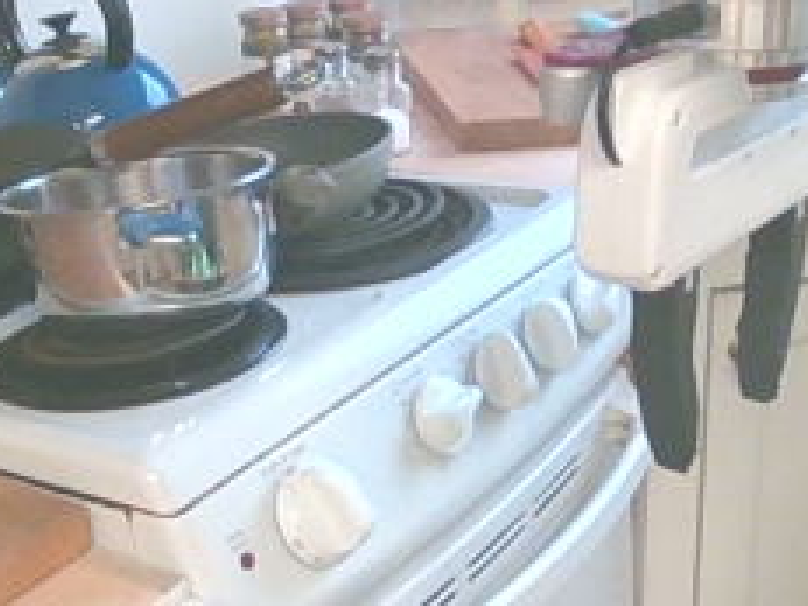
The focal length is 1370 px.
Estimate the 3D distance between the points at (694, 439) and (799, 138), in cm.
13.6
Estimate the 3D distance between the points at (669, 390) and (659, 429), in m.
0.022
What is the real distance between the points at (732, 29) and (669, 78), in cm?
4.4
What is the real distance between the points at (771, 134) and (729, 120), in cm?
3.6
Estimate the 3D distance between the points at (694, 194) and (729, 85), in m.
0.044
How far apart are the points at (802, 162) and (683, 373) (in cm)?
11.1
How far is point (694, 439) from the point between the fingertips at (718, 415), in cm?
4.8
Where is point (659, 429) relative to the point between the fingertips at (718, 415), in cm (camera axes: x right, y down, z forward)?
-3.3, 0.3, -3.8
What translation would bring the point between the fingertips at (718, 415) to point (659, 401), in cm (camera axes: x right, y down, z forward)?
-3.5, -0.9, -4.6
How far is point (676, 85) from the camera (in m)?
0.490
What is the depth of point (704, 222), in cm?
52.7
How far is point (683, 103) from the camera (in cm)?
49.4
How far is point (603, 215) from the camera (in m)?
0.504
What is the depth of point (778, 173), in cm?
57.4
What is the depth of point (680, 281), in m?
0.537
